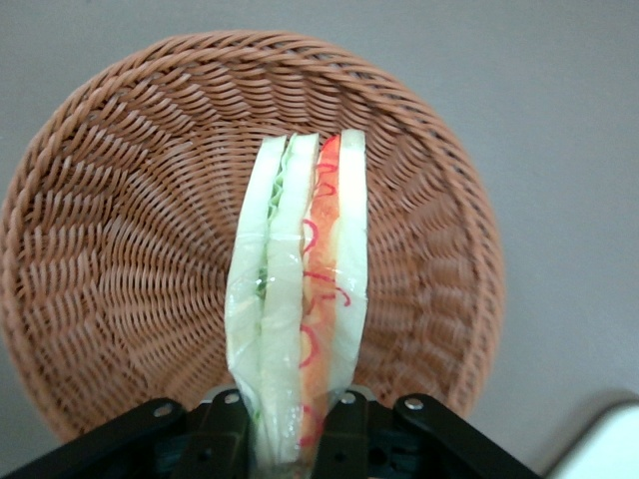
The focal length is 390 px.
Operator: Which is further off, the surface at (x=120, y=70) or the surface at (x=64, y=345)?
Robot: surface at (x=64, y=345)
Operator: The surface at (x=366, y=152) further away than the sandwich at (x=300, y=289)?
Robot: Yes.
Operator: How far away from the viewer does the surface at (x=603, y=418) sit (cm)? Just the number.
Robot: 28.6
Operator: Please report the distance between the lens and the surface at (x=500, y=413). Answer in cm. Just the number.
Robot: 28.8
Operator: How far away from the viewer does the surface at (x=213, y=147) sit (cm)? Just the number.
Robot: 25.2
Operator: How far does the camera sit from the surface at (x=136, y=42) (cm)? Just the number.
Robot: 25.8
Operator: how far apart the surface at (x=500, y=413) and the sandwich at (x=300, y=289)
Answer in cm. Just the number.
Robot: 24.4
